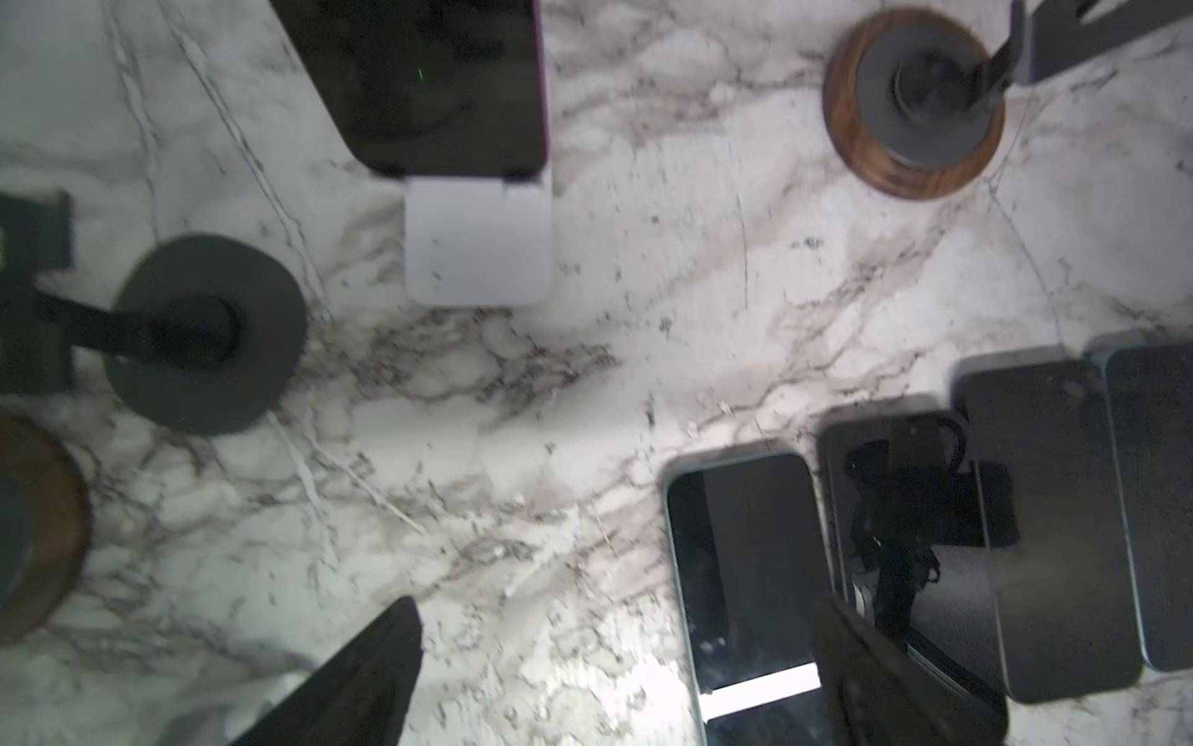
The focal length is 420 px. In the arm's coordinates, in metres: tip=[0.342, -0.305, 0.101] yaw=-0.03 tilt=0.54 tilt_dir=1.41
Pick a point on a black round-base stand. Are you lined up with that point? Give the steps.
Black round-base stand: at (209, 326)
Where the gripper would land: (593, 515)
Error right in the picture ~ -0.170 m
Error up in the picture ~ 0.081 m
Picture right, in the arm's axes = (cos(yaw), sin(yaw)) = (cos(-0.03), sin(-0.03)) = (1.000, -0.030)
Picture up, in the arm's axes = (-sin(yaw), cos(yaw)) = (0.030, 1.000)
Move = error right * picture right + error up * picture up = -0.170 * (1.000, -0.030) + 0.081 * (0.030, 1.000) = (-0.168, 0.086) m
New position = tip + move = (0.342, -0.305) + (-0.168, 0.086) = (0.174, -0.219) m
Distance to move = sqrt((-0.168)**2 + 0.086**2) = 0.189 m
Lined up (within 0.02 m)? 0.189 >= 0.02, so no
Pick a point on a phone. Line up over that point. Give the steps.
Phone: at (426, 84)
Where the gripper would land: (593, 515)
Error right in the picture ~ -0.054 m
Error up in the picture ~ 0.138 m
Picture right, in the arm's axes = (cos(yaw), sin(yaw)) = (cos(-0.03), sin(-0.03)) = (1.000, -0.030)
Picture up, in the arm's axes = (-sin(yaw), cos(yaw)) = (0.030, 1.000)
Move = error right * picture right + error up * picture up = -0.054 * (1.000, -0.030) + 0.138 * (0.030, 1.000) = (-0.050, 0.140) m
New position = tip + move = (0.342, -0.305) + (-0.050, 0.140) = (0.292, -0.165) m
Distance to move = sqrt((-0.050)**2 + 0.140**2) = 0.149 m
Lined up already (within 0.02 m)? 0.149 >= 0.02, so no
